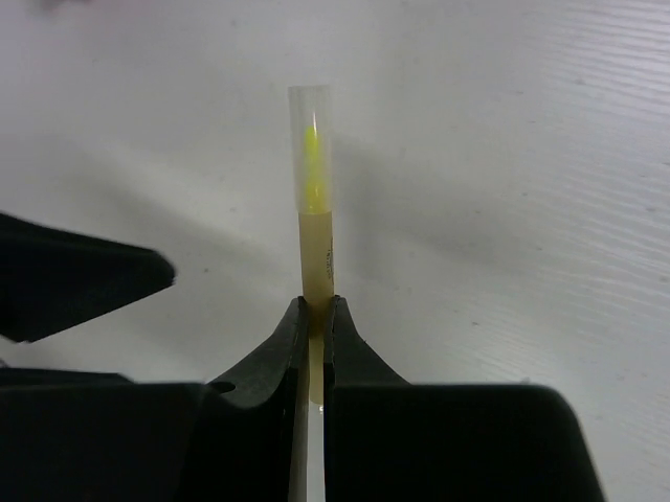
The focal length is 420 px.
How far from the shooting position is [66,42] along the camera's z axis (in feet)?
0.94

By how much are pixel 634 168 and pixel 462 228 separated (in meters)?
0.07

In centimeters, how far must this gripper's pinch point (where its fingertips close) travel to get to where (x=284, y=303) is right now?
10.2

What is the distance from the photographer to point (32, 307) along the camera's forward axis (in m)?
0.15

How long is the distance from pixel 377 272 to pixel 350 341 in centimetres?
11.7

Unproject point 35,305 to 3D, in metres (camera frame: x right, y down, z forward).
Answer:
(-0.108, 0.019, 0.147)

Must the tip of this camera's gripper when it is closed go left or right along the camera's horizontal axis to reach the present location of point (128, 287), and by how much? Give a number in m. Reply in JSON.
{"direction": "left", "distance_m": 0.070}

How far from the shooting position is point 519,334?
0.19 meters

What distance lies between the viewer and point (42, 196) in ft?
1.11

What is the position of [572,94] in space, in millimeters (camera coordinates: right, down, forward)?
(92, -63, 161)

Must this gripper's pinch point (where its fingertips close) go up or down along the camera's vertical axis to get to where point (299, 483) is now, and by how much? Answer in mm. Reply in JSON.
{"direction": "down", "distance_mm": 21}

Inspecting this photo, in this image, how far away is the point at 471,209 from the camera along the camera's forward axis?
0.19 meters

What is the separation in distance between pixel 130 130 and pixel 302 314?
0.22 metres

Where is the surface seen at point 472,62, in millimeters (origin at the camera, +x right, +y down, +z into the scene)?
(58, -82, 174)

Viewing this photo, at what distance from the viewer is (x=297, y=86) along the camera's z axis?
0.21 meters

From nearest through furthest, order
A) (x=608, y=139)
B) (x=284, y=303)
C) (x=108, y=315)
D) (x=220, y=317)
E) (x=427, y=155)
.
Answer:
(x=608, y=139) → (x=427, y=155) → (x=284, y=303) → (x=220, y=317) → (x=108, y=315)

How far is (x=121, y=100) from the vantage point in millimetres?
273

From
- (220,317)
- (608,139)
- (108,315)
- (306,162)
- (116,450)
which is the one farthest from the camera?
(108,315)

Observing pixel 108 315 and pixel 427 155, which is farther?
pixel 108 315

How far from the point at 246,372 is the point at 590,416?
0.17 m

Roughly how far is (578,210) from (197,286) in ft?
0.74

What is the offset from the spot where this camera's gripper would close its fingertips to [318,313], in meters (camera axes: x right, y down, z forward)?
(0.000, -0.001, -0.024)

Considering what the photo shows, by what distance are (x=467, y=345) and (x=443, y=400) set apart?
0.594ft

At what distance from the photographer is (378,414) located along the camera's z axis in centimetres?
3.2

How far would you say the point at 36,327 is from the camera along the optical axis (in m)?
0.15

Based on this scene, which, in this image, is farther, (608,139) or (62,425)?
(608,139)
